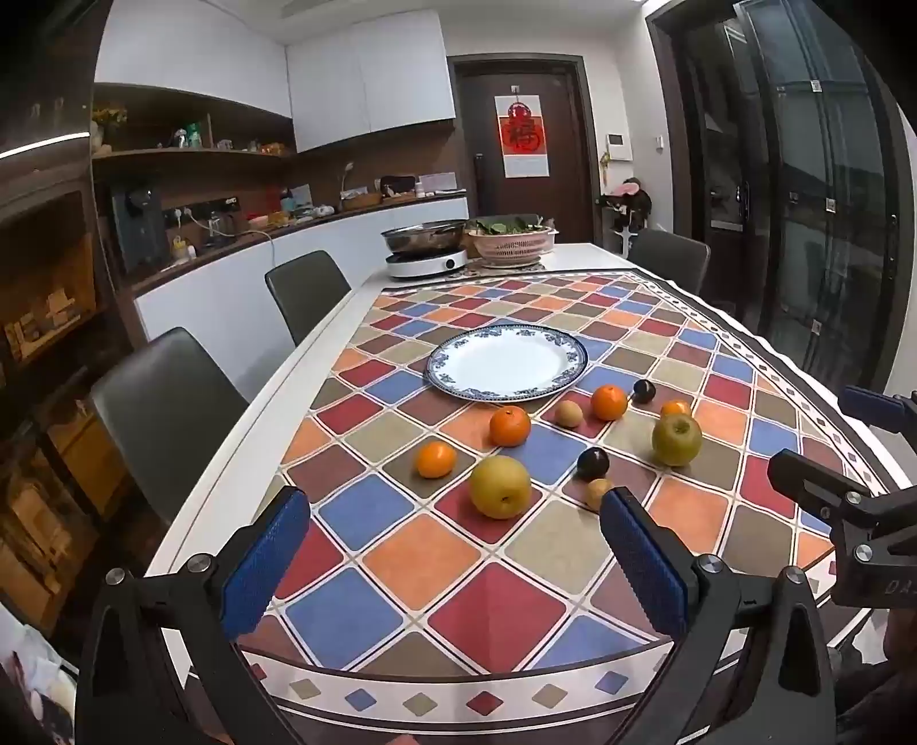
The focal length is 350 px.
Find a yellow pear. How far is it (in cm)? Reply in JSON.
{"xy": [500, 487], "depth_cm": 24.8}
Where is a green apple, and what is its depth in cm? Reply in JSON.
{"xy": [677, 439], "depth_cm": 25.6}
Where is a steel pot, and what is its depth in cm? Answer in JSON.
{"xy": [424, 244], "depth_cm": 93.5}
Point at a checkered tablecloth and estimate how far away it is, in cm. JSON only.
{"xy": [493, 602], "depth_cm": 20.4}
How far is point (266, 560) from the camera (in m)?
0.074
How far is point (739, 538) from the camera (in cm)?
19.3
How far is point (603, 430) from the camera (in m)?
0.336
